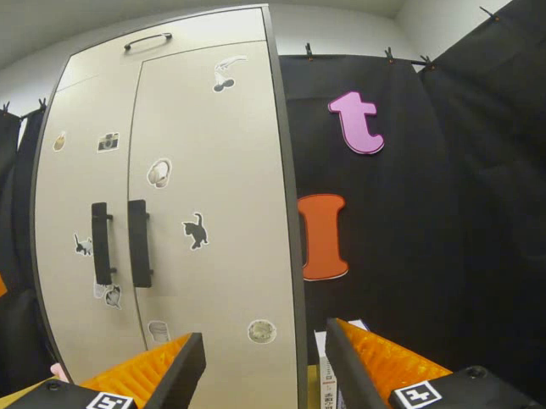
[request] How much distance separates the camera from the pale cabinet at (213, 259)?
[reply] Depth: 14.2 in.
[request] Which one is less deep in the scene, the spot at (240, 268) or the spot at (431, 137)?
[reply] The spot at (240, 268), by the look of it.
[request] How far do you reckon the pale cabinet at (213, 259) is from the spot at (76, 197)?
[reply] The distance is about 11.1 in.
[request] How far is the spot at (367, 198) from the spot at (149, 139)?
[reply] Straight line: 27.8 in.
[request] From the spot at (465, 242), how far is the spot at (431, 137)?
[reply] About 18.4 in apart.
[request] Report the depth value at the spot at (76, 197).
[reply] Roughly 15.1 in.
[request] Is the spot at (149, 139) further back in the scene than the spot at (445, 290)? Yes or no?
[reply] no
[request] Give an estimate of the distance between the spot at (445, 290) and the spot at (240, 268).
[reply] roughly 33.5 in
